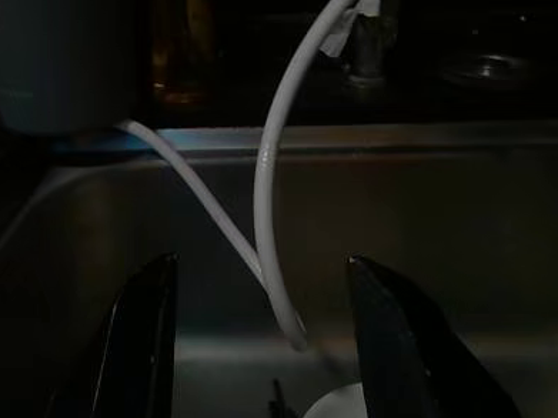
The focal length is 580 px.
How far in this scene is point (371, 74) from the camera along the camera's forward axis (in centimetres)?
49.4

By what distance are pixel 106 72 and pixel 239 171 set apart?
12.8 cm

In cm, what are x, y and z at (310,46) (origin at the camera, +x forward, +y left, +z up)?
(33.5, -1.8, 9.4)

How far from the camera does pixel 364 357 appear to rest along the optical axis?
10.5 centimetres

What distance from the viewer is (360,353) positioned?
107 mm

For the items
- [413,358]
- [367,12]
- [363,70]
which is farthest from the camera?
[363,70]

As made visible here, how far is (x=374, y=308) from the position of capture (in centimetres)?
10.0

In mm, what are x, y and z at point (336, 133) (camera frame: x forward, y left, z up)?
(465, -44, 60)

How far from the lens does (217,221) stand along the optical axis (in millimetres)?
452

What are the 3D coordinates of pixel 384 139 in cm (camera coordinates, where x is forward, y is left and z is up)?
(46.6, -8.2, 5.6)

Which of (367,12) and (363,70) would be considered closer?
(367,12)

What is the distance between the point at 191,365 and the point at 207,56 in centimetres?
26.9

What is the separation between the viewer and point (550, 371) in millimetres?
510

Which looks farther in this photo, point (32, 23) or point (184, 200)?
point (184, 200)

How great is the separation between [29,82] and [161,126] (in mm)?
108

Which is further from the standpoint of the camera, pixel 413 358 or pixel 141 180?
pixel 141 180

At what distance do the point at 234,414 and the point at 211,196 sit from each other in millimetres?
185

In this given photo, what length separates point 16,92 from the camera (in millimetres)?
393

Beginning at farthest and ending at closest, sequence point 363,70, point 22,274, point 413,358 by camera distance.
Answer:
point 363,70
point 22,274
point 413,358

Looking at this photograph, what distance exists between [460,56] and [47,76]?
0.35 meters

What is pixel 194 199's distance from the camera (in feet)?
1.50

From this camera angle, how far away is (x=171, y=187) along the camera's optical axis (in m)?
0.45

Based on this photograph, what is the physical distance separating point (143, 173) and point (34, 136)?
8.7 cm
